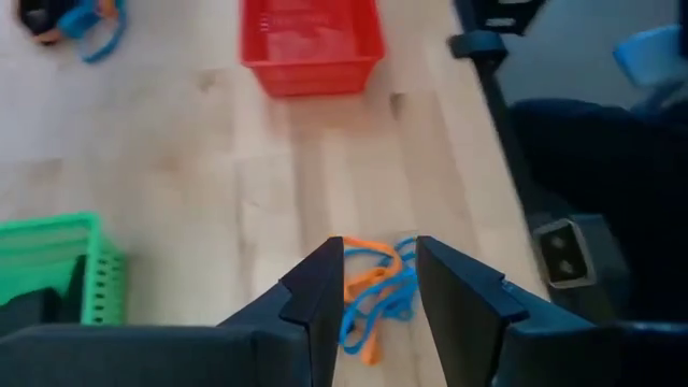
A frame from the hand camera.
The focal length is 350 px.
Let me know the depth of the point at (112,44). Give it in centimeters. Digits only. 32.2
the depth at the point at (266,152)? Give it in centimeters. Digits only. 29.4
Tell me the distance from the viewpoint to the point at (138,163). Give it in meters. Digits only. 0.283
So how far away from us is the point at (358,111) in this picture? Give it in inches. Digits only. 12.4
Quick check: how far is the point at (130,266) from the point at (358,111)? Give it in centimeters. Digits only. 22.1
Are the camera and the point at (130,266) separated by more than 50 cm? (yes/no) No
